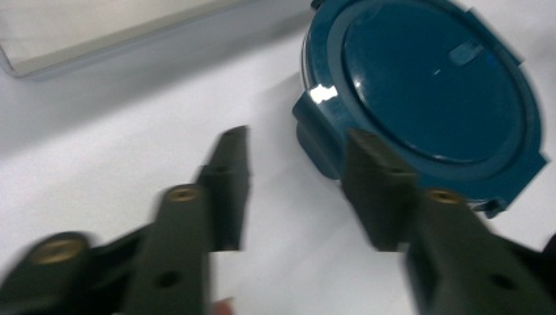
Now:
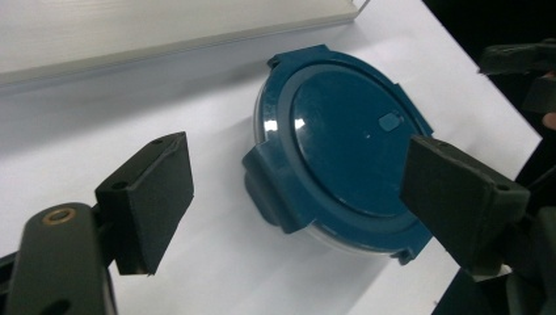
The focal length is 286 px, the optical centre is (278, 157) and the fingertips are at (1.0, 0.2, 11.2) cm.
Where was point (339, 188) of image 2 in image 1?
[406, 133]
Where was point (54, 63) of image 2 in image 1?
[101, 36]
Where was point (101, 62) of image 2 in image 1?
[144, 30]
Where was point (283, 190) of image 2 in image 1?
[341, 138]
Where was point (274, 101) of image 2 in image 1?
[322, 44]
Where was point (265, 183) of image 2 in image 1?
[320, 132]
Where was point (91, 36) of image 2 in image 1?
[131, 5]
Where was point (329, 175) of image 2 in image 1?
[394, 119]
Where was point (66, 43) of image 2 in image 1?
[109, 16]
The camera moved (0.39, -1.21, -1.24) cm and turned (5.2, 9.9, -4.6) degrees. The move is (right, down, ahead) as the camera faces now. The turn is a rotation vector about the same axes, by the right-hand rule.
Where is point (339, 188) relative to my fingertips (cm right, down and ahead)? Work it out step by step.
Same point in image 1: (406, 133)
Lens distortion: small
Without the rotation = (406, 133) rotated by (-5.2, -9.9, 4.6) degrees = (351, 167)
Disparity in y = 167 − 188 = -21 px
Pixels from centre = 167 − 157 = 10 px
Depth = (focal length × move down − pixels from centre × move ahead) ÷ disparity = (286 × (-1.21) − 10 × (-1.24)) ÷ (-21) = (-346.06 − (-12.4)) ÷ (-21) = -333.66 ÷ (-21) = 15.9 cm
Right of the camera = (x − centre x) × depth ÷ focal length = (339 − 278) × 15.9 ÷ 286 = 3.4 cm
Down from the camera = (y − centre y) × depth ÷ focal length = (188 − 157) × 15.9 ÷ 286 = 1.7 cm
Offset = (right, down, depth) − fingertips = (3.4, 1.7, 15.9) − (1.0, 0.2, 11.2) = (2.4, 1.5, 4.7) cm
Between the fingers? no
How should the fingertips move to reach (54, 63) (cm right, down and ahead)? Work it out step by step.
Same point in image 1: (101, 36)
Lens distortion: small
Without the rotation = (101, 36) rotated by (-5.2, -9.9, 4.6) degrees = (44, 35)
Disparity in y = 35 − 63 = -28 px
Pixels from centre = 35 − 157 = -122 px
Depth = (focal length × move down − pixels from centre × move ahead) ÷ disparity = (286 × (-1.21) − (-122) × (-1.24)) ÷ (-28) = (-346.06 − 151.28) ÷ (-28) = -497.34 ÷ (-28) = 17.8 cm
Right of the camera ≈ -14.1 cm
Down from the camera ≈ -5.9 cm
Offset = (right, down, depth) − fingertips = (-14.1, -5.9, 17.8) − (1.0, 0.2, 11.2) = (-15.1, -6.1, 6.6) cm
Between the fingers? no
